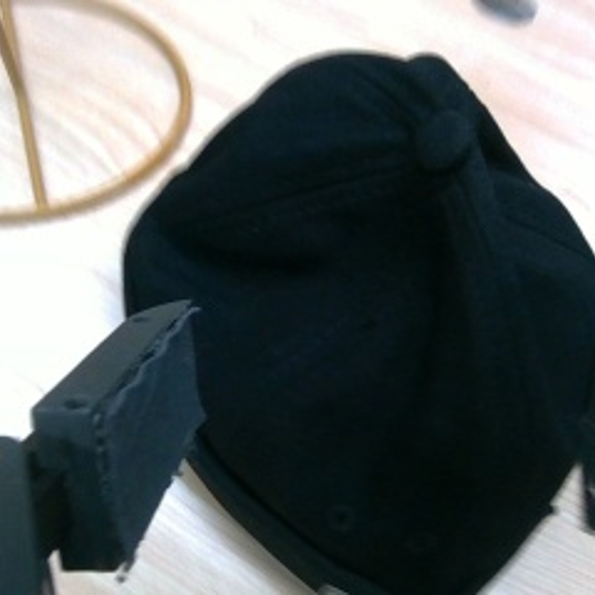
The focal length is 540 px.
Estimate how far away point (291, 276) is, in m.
0.172
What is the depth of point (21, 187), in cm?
23.5
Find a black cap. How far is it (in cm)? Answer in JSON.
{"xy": [368, 244], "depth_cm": 16.0}
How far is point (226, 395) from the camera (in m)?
0.172
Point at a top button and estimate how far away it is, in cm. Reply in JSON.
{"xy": [445, 140], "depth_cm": 14.2}
